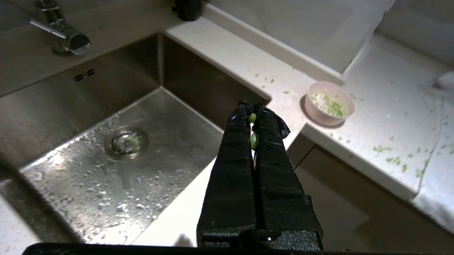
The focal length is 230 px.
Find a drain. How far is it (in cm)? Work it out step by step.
Pixel: (126, 141)
Edge pixels: (104, 143), (147, 143)
Size in the image = 147 - 104 = 43 px
True size: about 11.8 cm
Distance = focal length * true size / size in the image = 230 * 11.8 / 43 = 63.1 cm
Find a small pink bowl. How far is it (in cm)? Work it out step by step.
Pixel: (324, 88)
Edge pixels: (312, 84), (341, 121)
Size in the image = sqrt((341 - 312)^2 + (121 - 84)^2) = 47 px
True size: about 11.9 cm
Distance = focal length * true size / size in the image = 230 * 11.9 / 47 = 58.2 cm
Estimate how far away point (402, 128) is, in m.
0.604
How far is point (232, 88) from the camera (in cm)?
64.6
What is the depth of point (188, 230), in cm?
35.1
